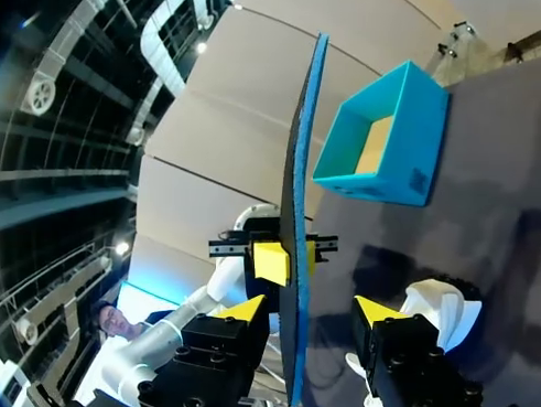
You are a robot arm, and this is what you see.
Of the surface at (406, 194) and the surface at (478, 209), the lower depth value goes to the surface at (478, 209).
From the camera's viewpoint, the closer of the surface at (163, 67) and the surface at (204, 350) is the surface at (204, 350).
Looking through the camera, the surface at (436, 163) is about 393 millimetres away.
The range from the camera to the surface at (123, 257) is 5557 millimetres.
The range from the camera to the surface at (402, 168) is 378 millimetres.
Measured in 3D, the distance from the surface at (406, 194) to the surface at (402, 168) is 54 millimetres.
